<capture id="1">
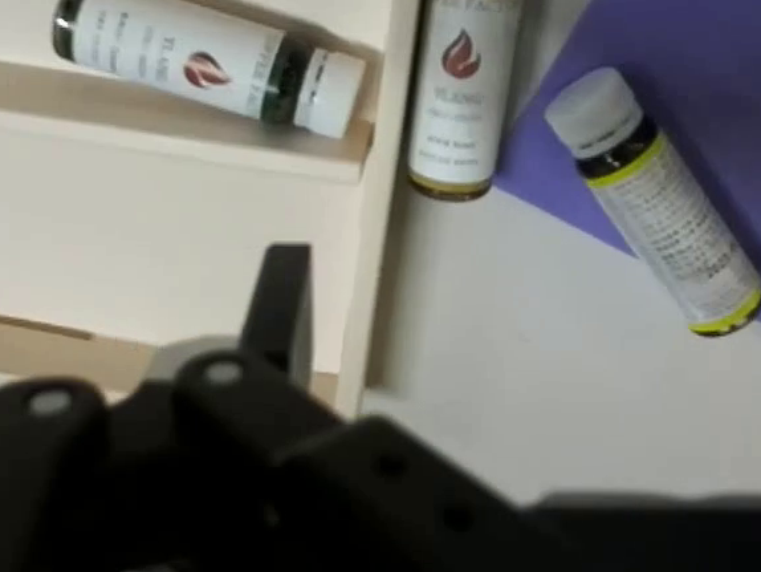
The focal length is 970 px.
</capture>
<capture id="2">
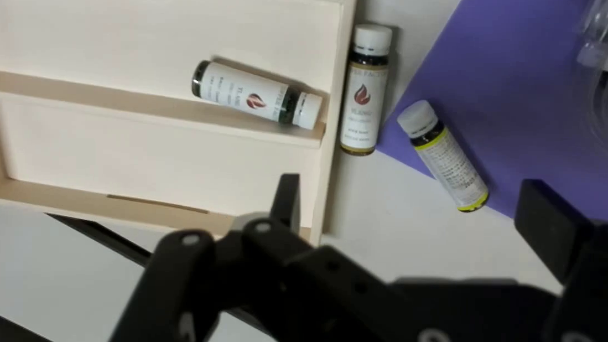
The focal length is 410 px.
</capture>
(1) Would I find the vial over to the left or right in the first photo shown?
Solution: right
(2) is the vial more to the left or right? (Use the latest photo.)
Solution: right
